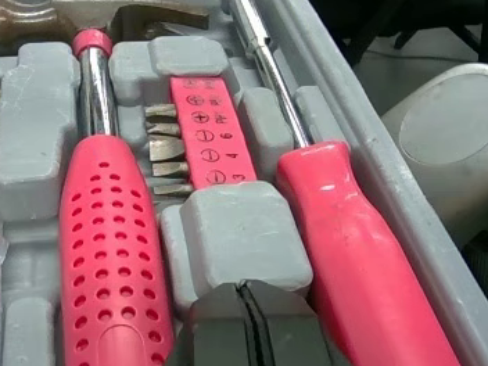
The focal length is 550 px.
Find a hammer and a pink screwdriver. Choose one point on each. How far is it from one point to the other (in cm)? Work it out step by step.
Hammer: pixel (111, 279), depth ≈ 10.3 cm
Pink screwdriver: pixel (381, 307), depth ≈ 10.0 cm
Offset across the image ≈ 5.0 cm
Depth offset = 10.3 − 10.0 = 0.3 cm
Total distance = √(offset across the image² + depth offset²) = √(5.0² + 0.3²) = 5.0 cm
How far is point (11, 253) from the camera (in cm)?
11.8
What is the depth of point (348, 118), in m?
0.140
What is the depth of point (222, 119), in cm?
14.2
